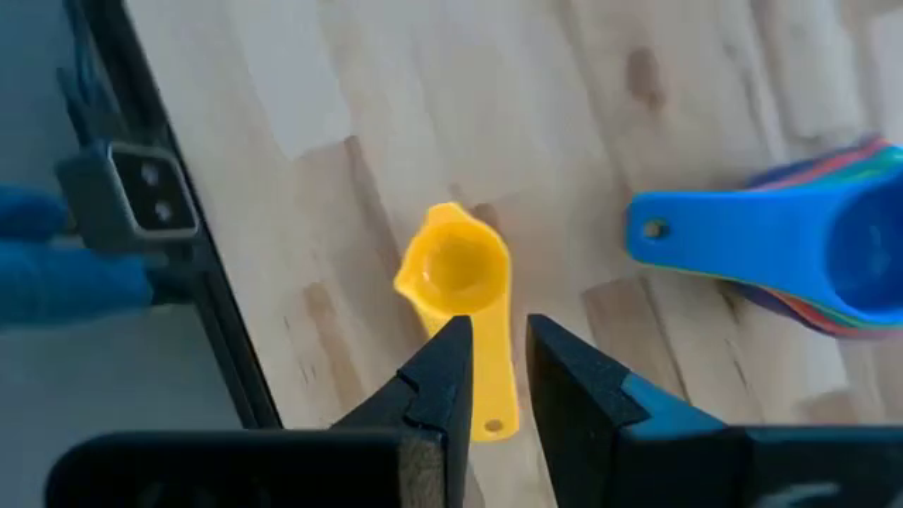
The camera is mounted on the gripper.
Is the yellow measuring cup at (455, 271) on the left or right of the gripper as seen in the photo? left
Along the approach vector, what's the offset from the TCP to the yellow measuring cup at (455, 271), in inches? 5 in
